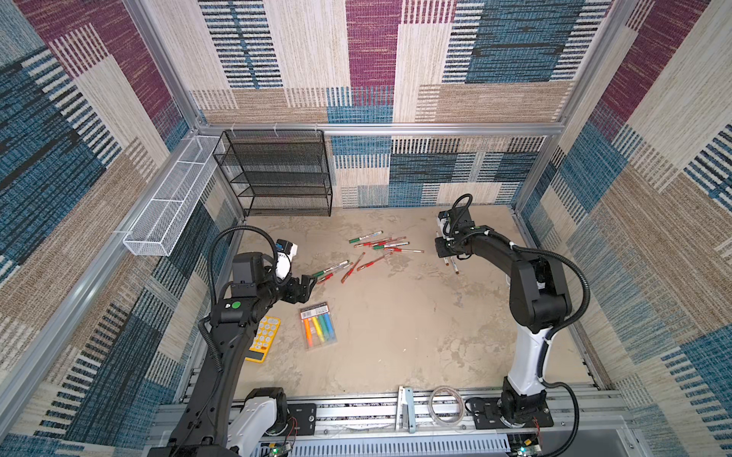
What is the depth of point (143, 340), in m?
0.731
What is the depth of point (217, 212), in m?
1.096
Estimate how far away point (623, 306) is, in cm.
75.9
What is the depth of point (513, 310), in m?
0.590
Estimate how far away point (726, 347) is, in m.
0.541
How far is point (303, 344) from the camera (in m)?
0.874
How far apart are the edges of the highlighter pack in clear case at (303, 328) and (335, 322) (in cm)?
9.8
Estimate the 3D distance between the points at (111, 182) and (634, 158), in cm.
123.0
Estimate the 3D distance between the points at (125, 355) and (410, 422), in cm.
69.8
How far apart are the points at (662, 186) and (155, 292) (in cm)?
125.8
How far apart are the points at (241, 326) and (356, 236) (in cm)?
67.4
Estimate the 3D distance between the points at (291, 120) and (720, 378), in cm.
120.2
